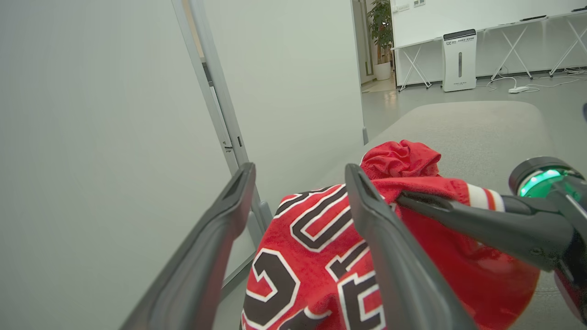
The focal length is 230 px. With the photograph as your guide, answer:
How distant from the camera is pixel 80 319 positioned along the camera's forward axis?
0.46m

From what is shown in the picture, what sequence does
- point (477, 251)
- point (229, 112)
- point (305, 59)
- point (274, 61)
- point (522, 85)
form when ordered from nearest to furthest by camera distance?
point (477, 251) < point (229, 112) < point (274, 61) < point (305, 59) < point (522, 85)

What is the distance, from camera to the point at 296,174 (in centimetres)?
98.6

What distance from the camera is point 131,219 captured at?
0.53 metres

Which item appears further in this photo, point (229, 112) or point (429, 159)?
point (229, 112)

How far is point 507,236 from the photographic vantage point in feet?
0.36

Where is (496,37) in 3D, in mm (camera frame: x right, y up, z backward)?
(2634, 1585, -2779)

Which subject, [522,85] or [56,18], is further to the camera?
[522,85]

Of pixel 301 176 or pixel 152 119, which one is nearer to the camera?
pixel 152 119

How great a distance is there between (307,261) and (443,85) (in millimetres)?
3712

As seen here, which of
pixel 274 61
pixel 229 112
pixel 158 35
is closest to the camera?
pixel 158 35

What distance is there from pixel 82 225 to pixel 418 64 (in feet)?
13.47

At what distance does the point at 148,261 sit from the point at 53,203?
248mm

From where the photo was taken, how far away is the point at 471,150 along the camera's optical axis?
58.3 centimetres

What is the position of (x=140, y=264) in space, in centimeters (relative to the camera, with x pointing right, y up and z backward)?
(-38.4, -26.5, -54.6)

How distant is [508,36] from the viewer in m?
2.72

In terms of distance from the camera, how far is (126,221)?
0.52 metres

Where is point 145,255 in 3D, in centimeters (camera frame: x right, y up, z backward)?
(-37.6, -24.3, -55.4)

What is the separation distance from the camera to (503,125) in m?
0.69

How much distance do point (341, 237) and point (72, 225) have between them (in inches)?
23.02

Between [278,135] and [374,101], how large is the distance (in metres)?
2.98

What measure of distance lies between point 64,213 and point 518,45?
14.283 feet

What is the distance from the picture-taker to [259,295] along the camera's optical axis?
5.74 inches
